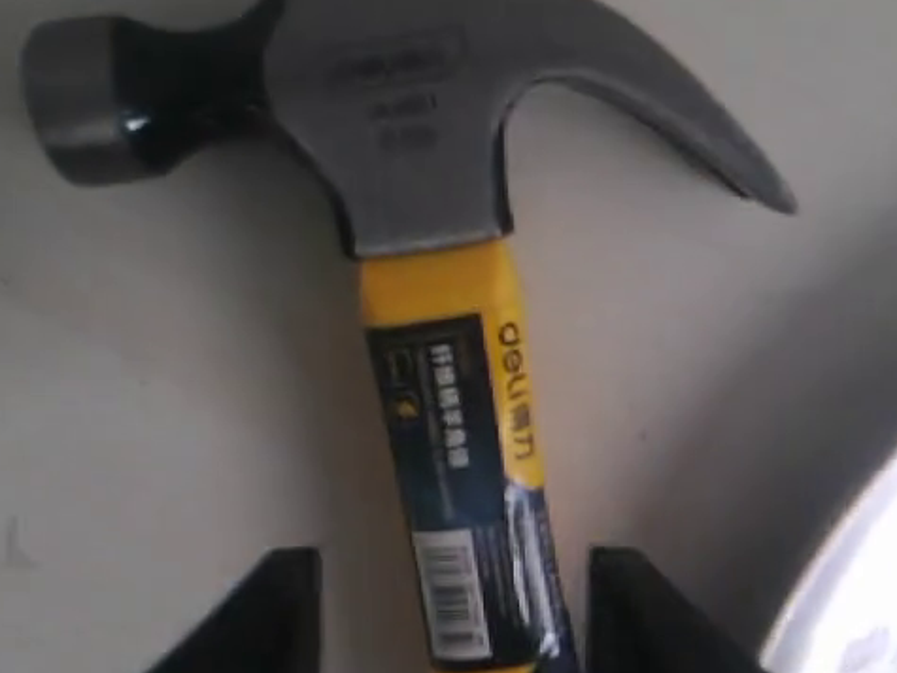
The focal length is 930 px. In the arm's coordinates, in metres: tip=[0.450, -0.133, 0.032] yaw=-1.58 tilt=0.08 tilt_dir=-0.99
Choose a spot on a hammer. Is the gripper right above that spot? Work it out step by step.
Hammer: at (388, 74)
Where the gripper would land: (450, 524)
Error right in the image ≈ -0.009 m
Error up in the image ≈ 0.066 m
Image right, in the arm's axes = (cos(yaw), sin(yaw)) = (cos(-1.58), sin(-1.58)) = (-0.009, -1.000)
Image up, in the arm's axes = (-sin(yaw), cos(yaw)) = (1.000, -0.009)
Move = error right × image right + error up × image up = -0.009 × (-0.009, -1.000) + 0.066 × (1.000, -0.009) = (0.066, 0.008) m
Goal = tip + move = (0.450, -0.133) + (0.066, 0.008) = (0.516, -0.125) m
Length of the move = √(0.066² + 0.008²) = 0.066 m
Lined up (within 0.02 m)? 0.066 ≥ 0.02, so no
